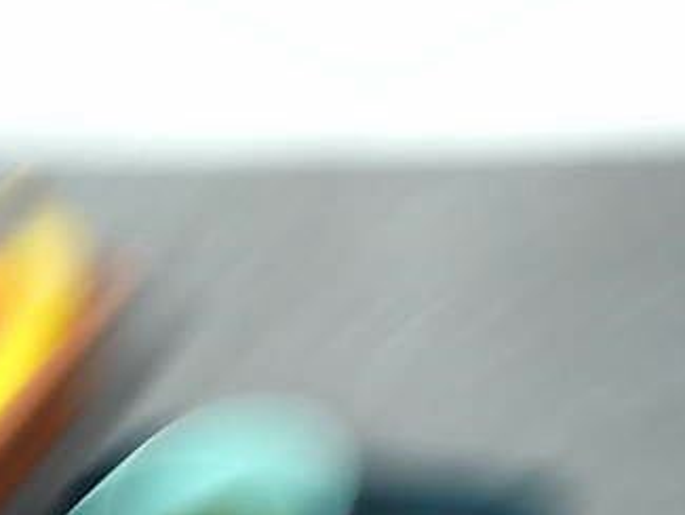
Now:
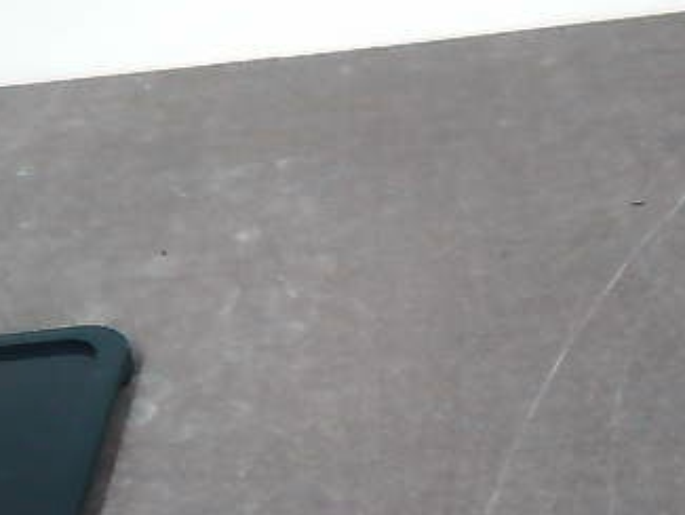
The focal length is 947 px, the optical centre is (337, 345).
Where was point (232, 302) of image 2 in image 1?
[650, 466]
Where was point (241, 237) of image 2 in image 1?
[656, 386]
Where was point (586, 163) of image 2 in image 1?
out of view
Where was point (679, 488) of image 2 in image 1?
out of view
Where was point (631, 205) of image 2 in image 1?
out of view
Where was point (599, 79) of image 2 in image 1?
out of view
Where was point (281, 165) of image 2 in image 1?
out of view
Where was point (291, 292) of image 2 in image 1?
out of view
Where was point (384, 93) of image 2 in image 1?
out of view
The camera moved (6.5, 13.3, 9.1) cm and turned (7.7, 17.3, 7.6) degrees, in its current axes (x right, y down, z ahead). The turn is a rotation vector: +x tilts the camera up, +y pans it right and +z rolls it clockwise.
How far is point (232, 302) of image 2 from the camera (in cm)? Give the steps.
Same point in image 1: (650, 466)
Lens distortion: small
Corrected for the turn = (650, 466) rotated by (-7.7, -17.3, -7.6) degrees = (378, 566)
Disparity in y = 566 - 302 = 264 px
Pixels from centre = 566 - 345 = 221 px
Depth = (focal length * move down - pixels from centre * move ahead) / disparity = (947 * 13.3 - 221 * 9.1) / 264 = (12595.1 - 2011.1) / 264 = 10584 / 264 = 40.1 cm
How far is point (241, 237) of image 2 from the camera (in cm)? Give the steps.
Same point in image 1: (656, 386)
Lens distortion: small
Corrected for the turn = (656, 386) rotated by (-7.7, -17.3, -7.6) degrees = (372, 487)
Disparity in y = 487 - 237 = 250 px
Pixels from centre = 487 - 345 = 142 px
Depth = (focal length * move down - pixels from centre * move ahead) / disparity = (947 * 13.3 - 142 * 9.1) / 250 = (12595.1 - 1292.2) / 250 = 11302.9 / 250 = 45.2 cm
